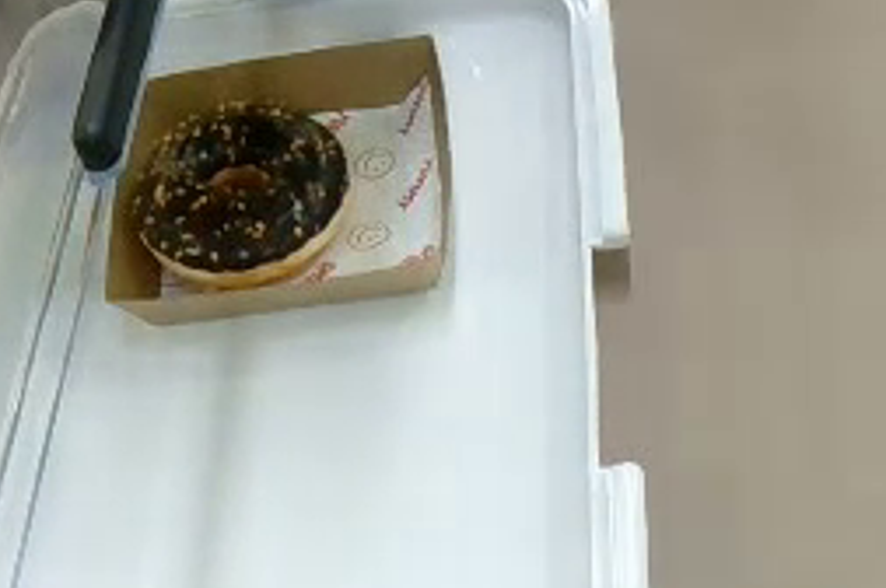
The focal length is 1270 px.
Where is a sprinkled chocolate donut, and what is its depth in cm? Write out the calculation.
Location: (236, 201)
Edge pixels: (134, 196), (344, 196)
Apparent size = 344 - 134 = 210 px
True size: about 9.4 cm
Depth = focal length * true size / apparent size = 1270 * 9.4 / 210 = 56.8 cm
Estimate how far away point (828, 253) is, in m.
0.48
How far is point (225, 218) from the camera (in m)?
0.53
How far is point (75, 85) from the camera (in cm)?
62.3
